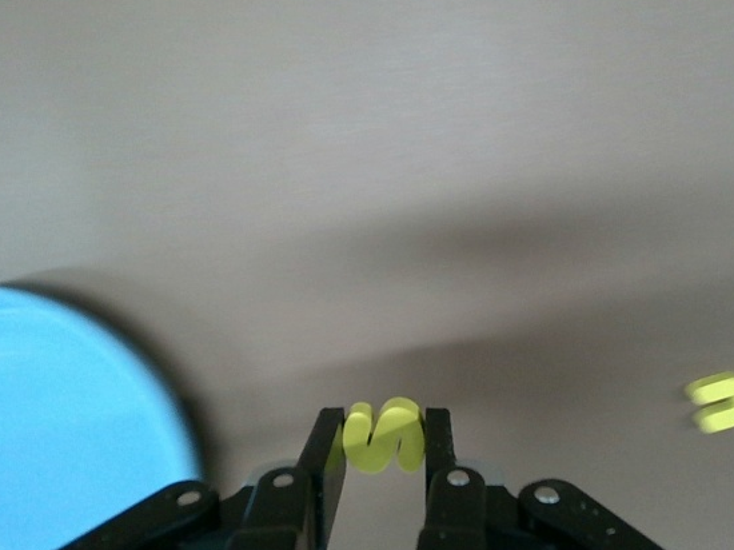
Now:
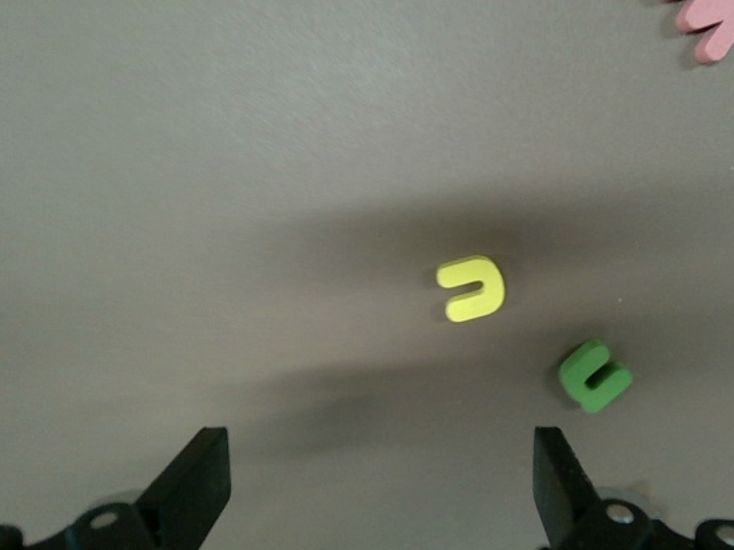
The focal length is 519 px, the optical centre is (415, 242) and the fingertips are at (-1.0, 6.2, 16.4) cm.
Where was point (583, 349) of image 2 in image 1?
out of view
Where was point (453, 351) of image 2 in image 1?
[704, 455]
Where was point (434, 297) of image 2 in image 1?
[686, 409]
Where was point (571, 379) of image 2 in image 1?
out of view
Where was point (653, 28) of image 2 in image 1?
out of view
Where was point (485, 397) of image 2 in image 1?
[733, 494]
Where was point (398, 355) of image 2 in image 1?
[653, 460]
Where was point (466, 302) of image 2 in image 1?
[717, 415]
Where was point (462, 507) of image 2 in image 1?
out of view
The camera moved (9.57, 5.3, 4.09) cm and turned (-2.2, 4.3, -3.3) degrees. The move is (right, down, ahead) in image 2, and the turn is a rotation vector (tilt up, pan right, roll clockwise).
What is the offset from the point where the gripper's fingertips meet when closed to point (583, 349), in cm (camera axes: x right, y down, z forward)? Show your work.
In image 1: out of view, so can't triangulate
Depth by eye ≈ 21.1 cm
Right of the camera = (x − centre x) × depth / focal length = (583 − 415) × 21.1 / 519 = 6.8 cm
Down from the camera = (y − centre y) × depth / focal length = (349 − 242) × 21.1 / 519 = 4.4 cm
Offset = (right, down, depth) − fingertips = (6.8, 4.4, 21.1) − (-1.0, 6.2, 16.4) = (7.8, -1.8, 4.7) cm
Between the fingers? no
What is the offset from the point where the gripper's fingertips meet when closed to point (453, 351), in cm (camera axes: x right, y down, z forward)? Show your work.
In image 1: (704, 455)
Lens distortion: small
With the camera's turn undone = (704, 455) rotated by (2.2, -4.3, 3.3) degrees = (640, 439)
Parallax in x = 640 − 453 = 187 px
Pixels from centre = 640 − 415 = 225 px
Depth = (focal length × move right − pixels from centre × move ahead) / parallax = (519 × 9.57 − 225 × 4.09) / 187 = (4966.83 − 920.25) / 187 = 4046.58 / 187 = 21.6 cm
Right of the camera = (x − centre x) × depth / focal length = (453 − 415) × 21.6 / 519 = 1.6 cm
Down from the camera = (y − centre y) × depth / focal length = (351 − 242) × 21.6 / 519 = 4.5 cm
Offset = (right, down, depth) − fingertips = (1.6, 4.5, 21.6) − (-1.0, 6.2, 16.4) = (2.6, -1.7, 5.2) cm
Between the fingers? no
